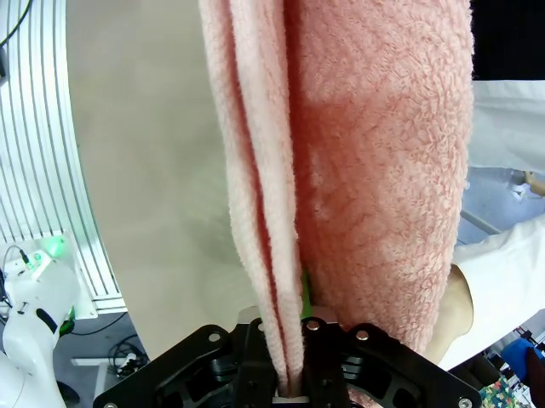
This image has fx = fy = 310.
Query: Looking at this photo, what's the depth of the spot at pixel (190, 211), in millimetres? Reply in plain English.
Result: Seen from the camera, the spot at pixel (190, 211) lies at a depth of 489 millimetres.
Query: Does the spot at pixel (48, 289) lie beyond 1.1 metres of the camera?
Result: No
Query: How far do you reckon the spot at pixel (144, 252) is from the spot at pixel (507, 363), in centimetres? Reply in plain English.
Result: The distance of the spot at pixel (144, 252) from the spot at pixel (507, 363) is about 280.0 centimetres.
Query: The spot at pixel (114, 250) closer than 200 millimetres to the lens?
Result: No
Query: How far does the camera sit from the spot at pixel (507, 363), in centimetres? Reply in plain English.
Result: Looking through the camera, the spot at pixel (507, 363) is about 178.2 centimetres away.
